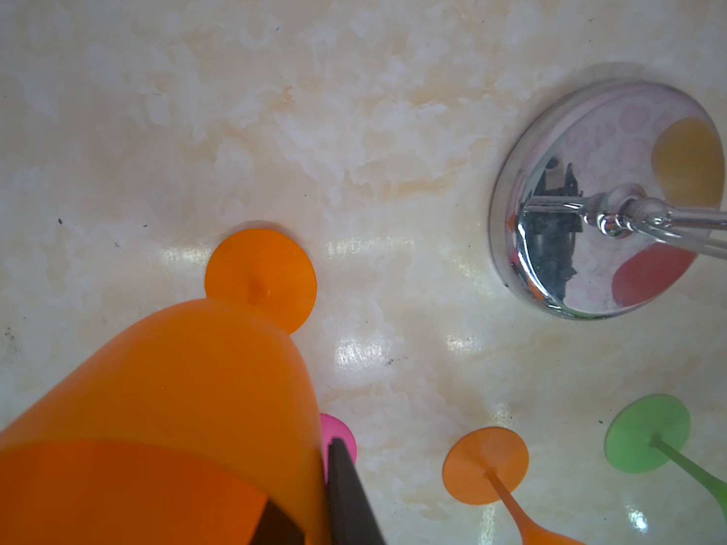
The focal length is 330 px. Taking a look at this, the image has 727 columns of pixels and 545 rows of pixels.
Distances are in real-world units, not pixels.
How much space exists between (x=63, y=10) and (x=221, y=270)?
0.158 meters

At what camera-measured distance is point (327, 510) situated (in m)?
0.070

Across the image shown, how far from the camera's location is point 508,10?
20.9 centimetres

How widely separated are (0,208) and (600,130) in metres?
0.367

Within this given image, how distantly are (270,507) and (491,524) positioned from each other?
336 mm

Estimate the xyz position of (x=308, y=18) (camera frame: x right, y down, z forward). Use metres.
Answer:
(-0.033, -0.137, 0.185)

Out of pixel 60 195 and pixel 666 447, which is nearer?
pixel 60 195

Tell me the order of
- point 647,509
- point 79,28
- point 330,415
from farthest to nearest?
1. point 647,509
2. point 330,415
3. point 79,28

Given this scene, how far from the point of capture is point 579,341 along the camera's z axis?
286 millimetres

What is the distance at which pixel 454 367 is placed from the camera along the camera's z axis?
0.884ft

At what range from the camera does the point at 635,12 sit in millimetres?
227

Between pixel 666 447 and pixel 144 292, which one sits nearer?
pixel 144 292

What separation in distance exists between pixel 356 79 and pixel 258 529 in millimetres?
208

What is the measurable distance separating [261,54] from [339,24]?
48 millimetres

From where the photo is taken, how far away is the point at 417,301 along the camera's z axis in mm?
248

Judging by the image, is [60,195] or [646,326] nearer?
[60,195]

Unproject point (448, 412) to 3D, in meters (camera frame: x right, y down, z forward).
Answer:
(0.066, 0.106, 0.280)

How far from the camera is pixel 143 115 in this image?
0.177 metres

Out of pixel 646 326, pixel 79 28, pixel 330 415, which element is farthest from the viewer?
pixel 646 326

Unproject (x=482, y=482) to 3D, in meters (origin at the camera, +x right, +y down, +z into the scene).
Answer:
(0.099, 0.170, 0.305)

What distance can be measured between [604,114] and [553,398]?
0.200 metres

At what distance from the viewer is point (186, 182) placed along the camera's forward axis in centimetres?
19.2

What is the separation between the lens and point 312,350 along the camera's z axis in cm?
24.0
